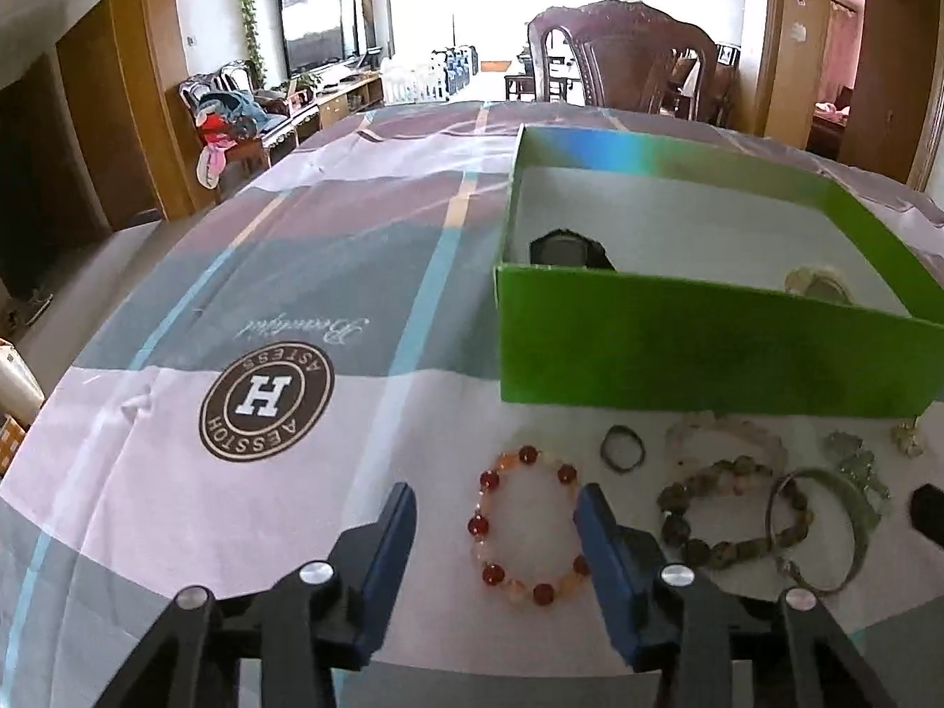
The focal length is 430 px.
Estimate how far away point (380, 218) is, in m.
0.332
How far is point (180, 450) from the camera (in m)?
0.182
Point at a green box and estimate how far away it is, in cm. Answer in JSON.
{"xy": [703, 351], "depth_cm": 16.0}
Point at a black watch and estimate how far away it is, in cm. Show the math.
Location: (569, 250)
Endpoints: (528, 246), (605, 251)
Span in the image = √((605 − 528)² + (251 − 246)²) = 77 px
True span ≈ 4.5 cm
Depth = focal length × true span ÷ span in the image = 430 × 4.5 ÷ 77 = 25.1 cm
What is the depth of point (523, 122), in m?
0.531
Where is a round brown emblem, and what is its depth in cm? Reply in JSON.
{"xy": [267, 400], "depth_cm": 20.4}
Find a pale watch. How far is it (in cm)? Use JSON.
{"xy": [816, 283], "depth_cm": 21.7}
